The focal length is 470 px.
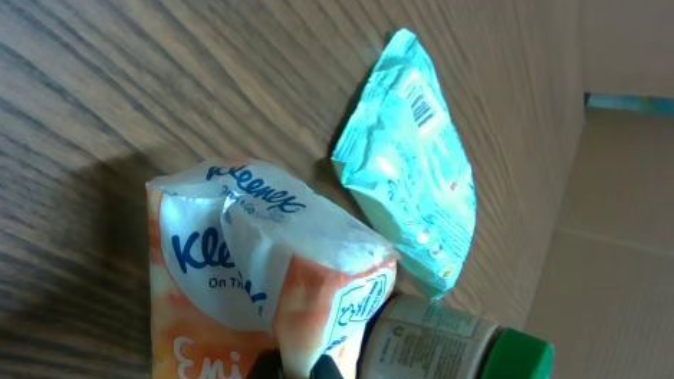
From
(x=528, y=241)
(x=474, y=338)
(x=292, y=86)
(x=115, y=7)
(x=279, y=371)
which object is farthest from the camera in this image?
(x=528, y=241)

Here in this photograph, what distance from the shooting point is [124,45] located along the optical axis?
113 mm

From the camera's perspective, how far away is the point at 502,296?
1.703 feet

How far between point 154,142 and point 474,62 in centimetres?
24.8

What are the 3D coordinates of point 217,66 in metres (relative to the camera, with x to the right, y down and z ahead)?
(-0.036, -0.037, 0.139)

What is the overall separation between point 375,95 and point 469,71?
0.135 m

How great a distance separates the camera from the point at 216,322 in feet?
0.324

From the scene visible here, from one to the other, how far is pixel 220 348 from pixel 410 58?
15.9 centimetres

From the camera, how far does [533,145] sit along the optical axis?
0.505 m

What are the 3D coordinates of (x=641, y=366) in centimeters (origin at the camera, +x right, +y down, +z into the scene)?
(39.4, 23.0, 62.1)

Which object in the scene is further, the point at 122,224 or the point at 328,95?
the point at 328,95

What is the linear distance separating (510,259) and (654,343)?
27.8 centimetres

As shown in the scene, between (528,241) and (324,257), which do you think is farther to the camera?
(528,241)

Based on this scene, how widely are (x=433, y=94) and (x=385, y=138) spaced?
42 millimetres

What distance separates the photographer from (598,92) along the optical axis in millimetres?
693

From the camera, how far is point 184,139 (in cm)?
13.3

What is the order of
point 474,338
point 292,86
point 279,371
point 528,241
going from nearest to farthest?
1. point 279,371
2. point 292,86
3. point 474,338
4. point 528,241

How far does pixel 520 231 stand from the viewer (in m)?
0.532

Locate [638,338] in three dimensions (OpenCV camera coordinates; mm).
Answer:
(397, 197, 635)

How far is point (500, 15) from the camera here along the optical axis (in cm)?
34.2

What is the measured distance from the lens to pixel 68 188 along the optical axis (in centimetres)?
10.7

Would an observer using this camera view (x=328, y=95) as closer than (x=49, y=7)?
No

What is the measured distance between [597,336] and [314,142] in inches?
24.91
